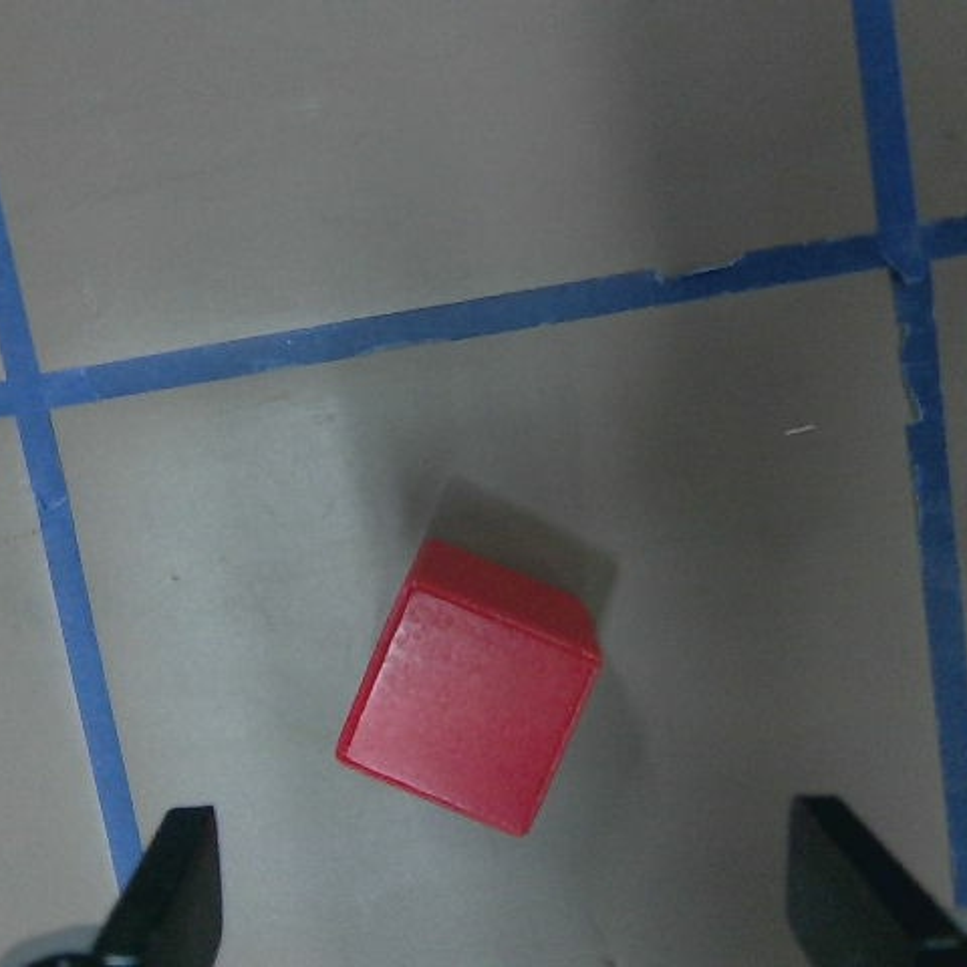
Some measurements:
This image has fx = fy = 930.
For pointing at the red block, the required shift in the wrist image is up.
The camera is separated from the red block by 0.210 metres.
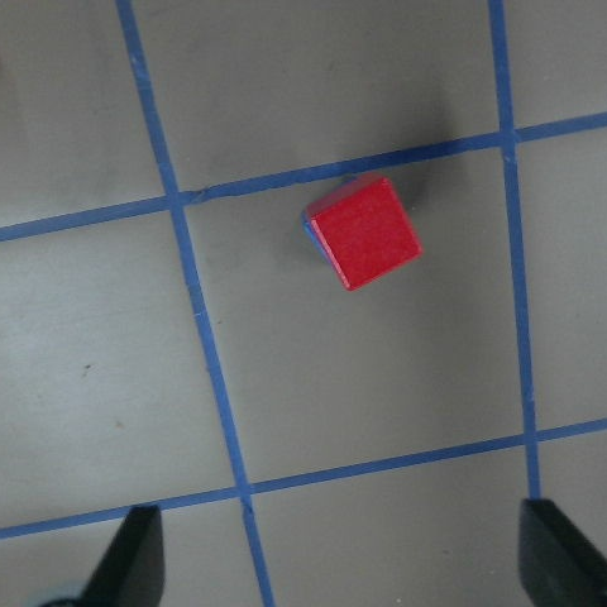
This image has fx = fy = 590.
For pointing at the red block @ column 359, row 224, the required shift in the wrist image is up.
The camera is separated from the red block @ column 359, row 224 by 0.359 metres.
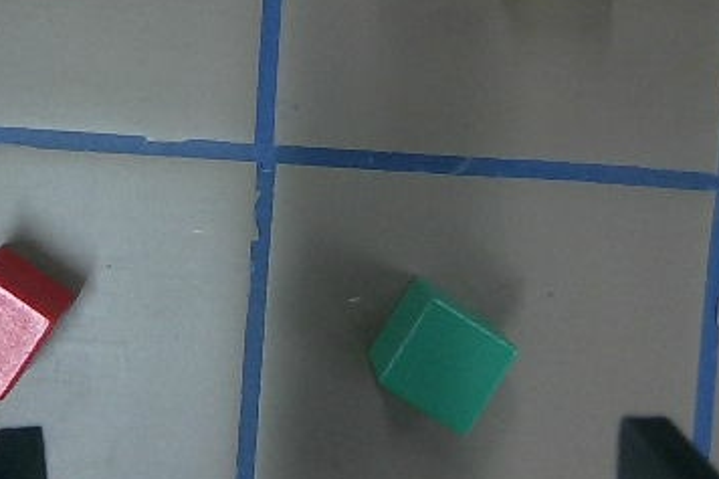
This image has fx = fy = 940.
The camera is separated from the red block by 0.441 metres.
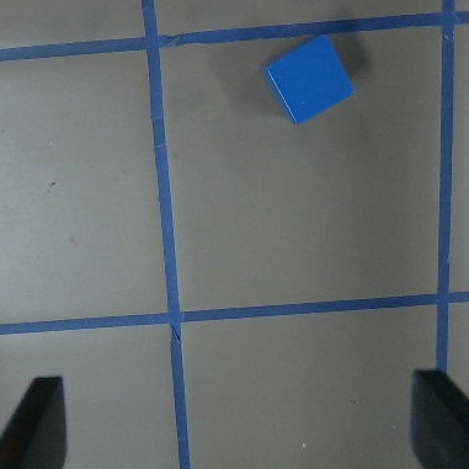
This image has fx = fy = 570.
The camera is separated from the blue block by 0.419 metres.
